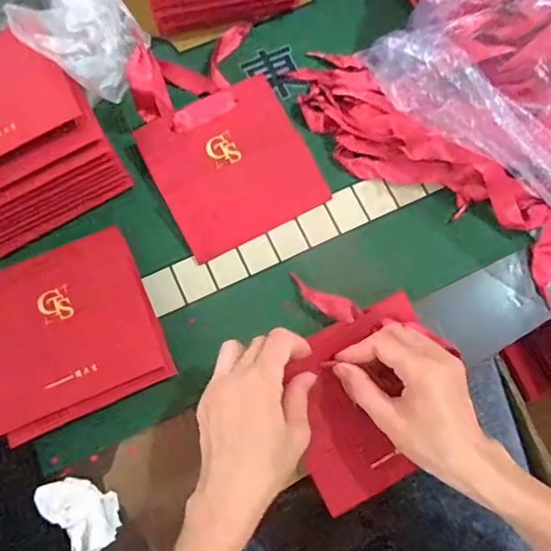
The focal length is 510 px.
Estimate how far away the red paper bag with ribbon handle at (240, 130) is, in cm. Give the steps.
Opposite edges: (140, 46), (237, 247)
Physical size: about 20.6 cm
Size in pixels = sqrt((237 - 140)^2 + (247 - 46)^2) = 223 px
Distance = focal length * physical size / size in pixels = 510 * 20.6 / 223 = 47.1 cm
